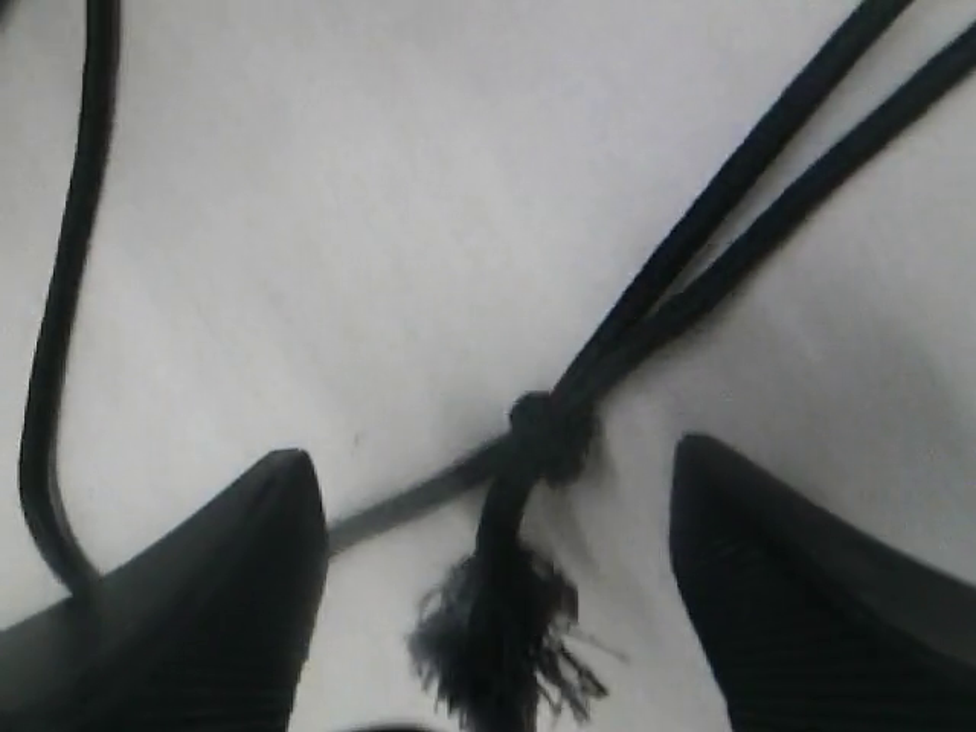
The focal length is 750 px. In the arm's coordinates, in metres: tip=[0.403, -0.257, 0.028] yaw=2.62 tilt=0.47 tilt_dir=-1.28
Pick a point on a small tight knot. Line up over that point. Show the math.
Small tight knot: pixel (537, 432)
Where the gripper would land: (567, 469)
Gap right in the image: about -0.006 m
Gap up in the image: about 0.008 m
Image right, in the arm's axes = (cos(yaw), sin(yaw)) = (cos(2.62), sin(2.62)) = (-0.867, 0.498)
Image up, in the arm's axes = (-sin(yaw), cos(yaw)) = (-0.498, -0.867)
Move = gap right * image right + gap up * image up = -0.006 * (-0.867, 0.498) + 0.008 * (-0.498, -0.867) = (0.001, -0.010) m
Target = tip + move = (0.403, -0.257) + (0.001, -0.010) = (0.404, -0.267) m
Distance to move = sqrt(0.001^2 + (-0.010)^2) = 0.010 m
Lined up to begin with (within 0.02 m)? 0.010 < 0.02, so yes
